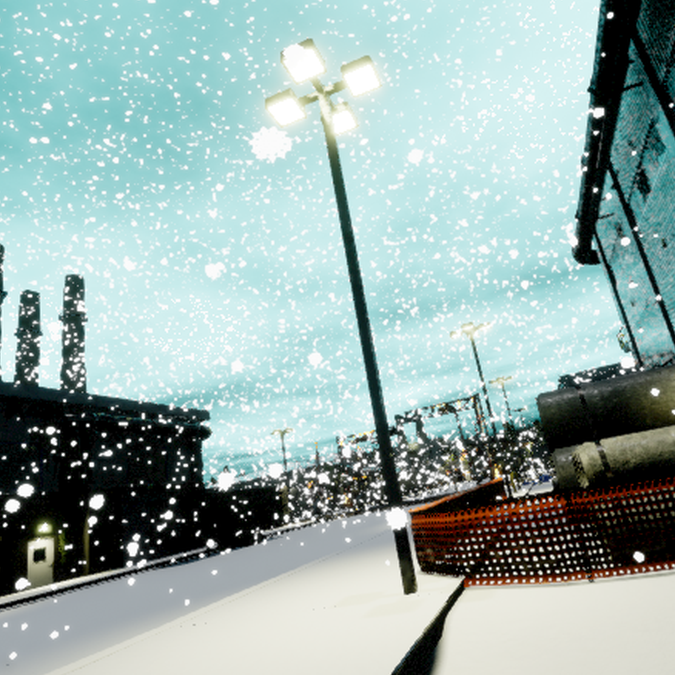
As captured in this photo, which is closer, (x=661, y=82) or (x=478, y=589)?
(x=478, y=589)

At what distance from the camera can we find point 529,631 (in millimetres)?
5395

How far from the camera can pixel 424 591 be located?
749 centimetres

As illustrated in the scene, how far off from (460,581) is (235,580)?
35.2 ft

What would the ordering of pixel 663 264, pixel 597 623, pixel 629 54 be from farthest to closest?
pixel 663 264, pixel 629 54, pixel 597 623

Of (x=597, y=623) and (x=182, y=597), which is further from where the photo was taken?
(x=182, y=597)

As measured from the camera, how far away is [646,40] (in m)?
15.3

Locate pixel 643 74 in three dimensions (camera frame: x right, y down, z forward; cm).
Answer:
(1045, -895, 1576)

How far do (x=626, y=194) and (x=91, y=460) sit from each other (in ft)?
111

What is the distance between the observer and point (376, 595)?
26.0ft

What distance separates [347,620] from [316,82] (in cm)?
975

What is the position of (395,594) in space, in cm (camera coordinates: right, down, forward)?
(95, 404, 774)

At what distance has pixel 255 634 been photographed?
702 cm

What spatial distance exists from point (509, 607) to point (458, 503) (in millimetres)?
8020

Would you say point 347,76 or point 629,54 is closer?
point 347,76

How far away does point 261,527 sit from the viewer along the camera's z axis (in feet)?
118

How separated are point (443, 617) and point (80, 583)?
24469 mm

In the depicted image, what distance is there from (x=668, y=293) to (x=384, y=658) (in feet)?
68.5

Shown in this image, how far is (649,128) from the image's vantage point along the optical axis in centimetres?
1715

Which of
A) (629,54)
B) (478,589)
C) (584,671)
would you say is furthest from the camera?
(629,54)

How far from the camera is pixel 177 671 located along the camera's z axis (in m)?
6.00

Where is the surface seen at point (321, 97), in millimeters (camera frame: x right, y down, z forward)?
(-281, -5065, 10460)

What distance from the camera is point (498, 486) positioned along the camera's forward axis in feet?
79.0
